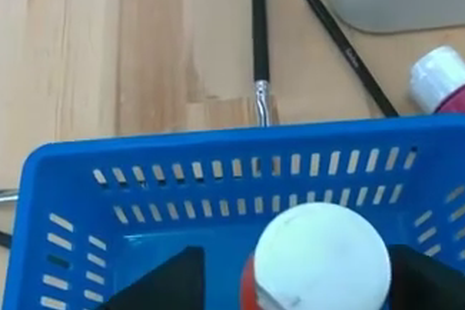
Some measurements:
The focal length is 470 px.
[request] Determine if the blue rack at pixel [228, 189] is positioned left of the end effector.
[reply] yes
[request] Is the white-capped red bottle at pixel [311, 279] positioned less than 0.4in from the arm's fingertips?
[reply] no
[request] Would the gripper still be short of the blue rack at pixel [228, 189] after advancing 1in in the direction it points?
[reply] yes
